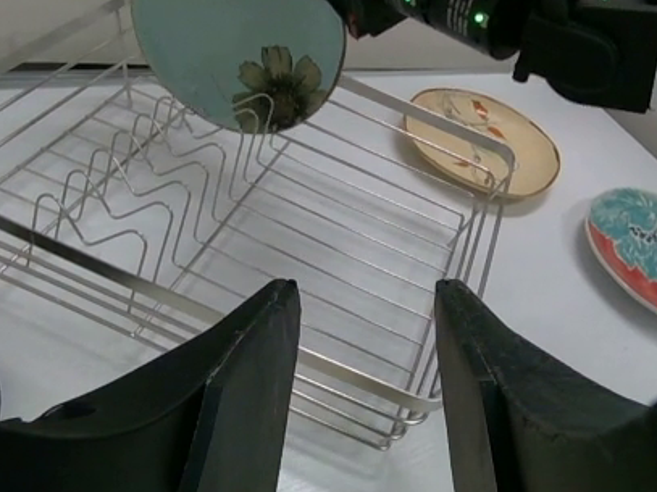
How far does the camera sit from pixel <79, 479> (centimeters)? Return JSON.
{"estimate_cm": 5.1}
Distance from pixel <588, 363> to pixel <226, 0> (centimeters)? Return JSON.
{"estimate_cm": 44.5}
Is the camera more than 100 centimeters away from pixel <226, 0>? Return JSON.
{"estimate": false}
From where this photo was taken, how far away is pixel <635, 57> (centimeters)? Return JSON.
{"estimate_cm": 32.8}
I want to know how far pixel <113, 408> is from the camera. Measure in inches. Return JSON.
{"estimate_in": 3.0}
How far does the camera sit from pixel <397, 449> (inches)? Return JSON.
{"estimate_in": 18.1}
